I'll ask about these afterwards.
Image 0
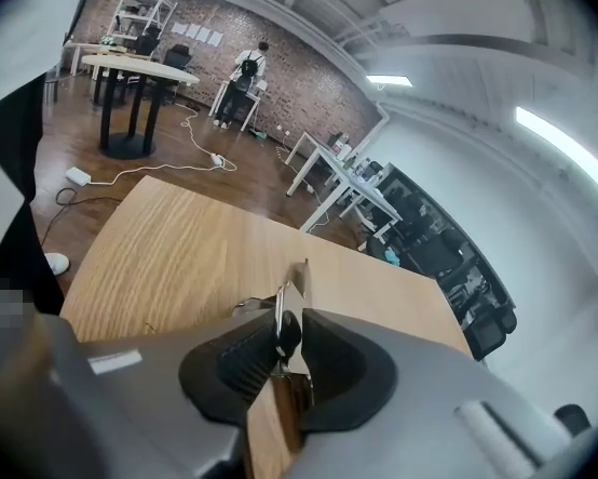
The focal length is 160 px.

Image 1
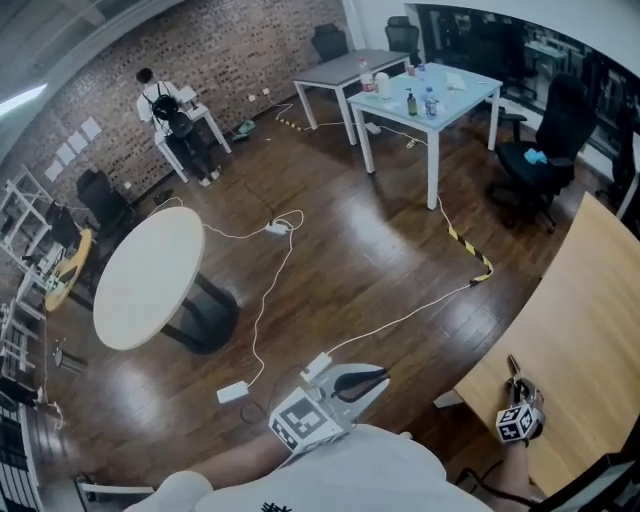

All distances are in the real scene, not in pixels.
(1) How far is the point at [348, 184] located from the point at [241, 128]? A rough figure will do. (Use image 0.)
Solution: 270 cm
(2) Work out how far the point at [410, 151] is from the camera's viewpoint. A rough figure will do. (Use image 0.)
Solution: 245 cm
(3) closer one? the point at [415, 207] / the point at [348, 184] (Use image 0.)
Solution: the point at [348, 184]
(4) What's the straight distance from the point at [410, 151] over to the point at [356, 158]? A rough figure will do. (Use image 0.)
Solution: 217 cm
